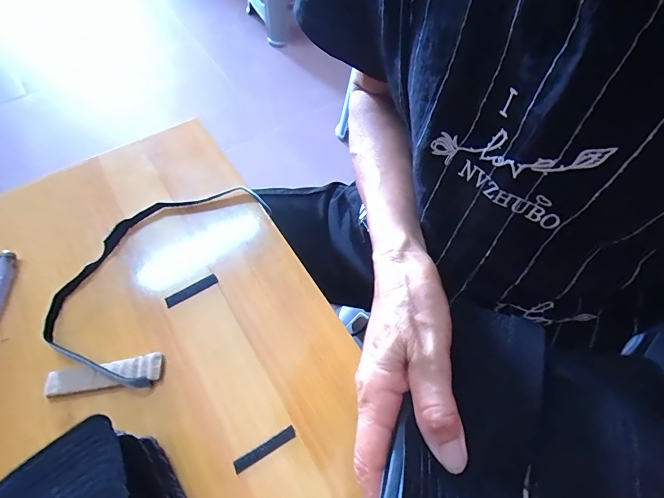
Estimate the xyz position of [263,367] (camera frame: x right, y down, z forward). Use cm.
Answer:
(-5.6, 9.8, 29.4)

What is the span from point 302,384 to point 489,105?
234 mm

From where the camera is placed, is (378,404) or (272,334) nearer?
(378,404)

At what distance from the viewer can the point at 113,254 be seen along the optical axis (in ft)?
1.101

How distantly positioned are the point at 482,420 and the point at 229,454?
17.8cm

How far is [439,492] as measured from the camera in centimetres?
17.8

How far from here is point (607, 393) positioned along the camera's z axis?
0.670ft

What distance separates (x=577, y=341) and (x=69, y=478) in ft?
1.184

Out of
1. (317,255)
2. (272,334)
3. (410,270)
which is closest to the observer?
(410,270)

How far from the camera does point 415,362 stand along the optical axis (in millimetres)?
194

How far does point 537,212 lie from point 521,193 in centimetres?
1.6

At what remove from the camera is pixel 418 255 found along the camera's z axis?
229 mm

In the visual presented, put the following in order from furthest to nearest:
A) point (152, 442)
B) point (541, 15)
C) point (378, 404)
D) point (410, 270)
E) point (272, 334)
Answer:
point (272, 334) > point (152, 442) > point (410, 270) > point (378, 404) > point (541, 15)

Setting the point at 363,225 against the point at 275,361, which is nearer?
the point at 275,361

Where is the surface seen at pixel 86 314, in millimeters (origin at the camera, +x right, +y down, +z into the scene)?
(-213, 57, 310)

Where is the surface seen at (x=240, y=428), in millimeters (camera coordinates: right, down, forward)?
(-69, 135, 270)

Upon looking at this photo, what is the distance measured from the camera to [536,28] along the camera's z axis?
15.7cm

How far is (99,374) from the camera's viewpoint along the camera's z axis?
277 millimetres

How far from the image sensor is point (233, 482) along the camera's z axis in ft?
0.833

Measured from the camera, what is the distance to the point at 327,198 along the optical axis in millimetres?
488

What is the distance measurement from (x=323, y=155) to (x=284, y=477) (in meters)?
1.768

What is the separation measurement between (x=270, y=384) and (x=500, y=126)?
0.797 feet

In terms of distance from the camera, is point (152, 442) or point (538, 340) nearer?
point (538, 340)
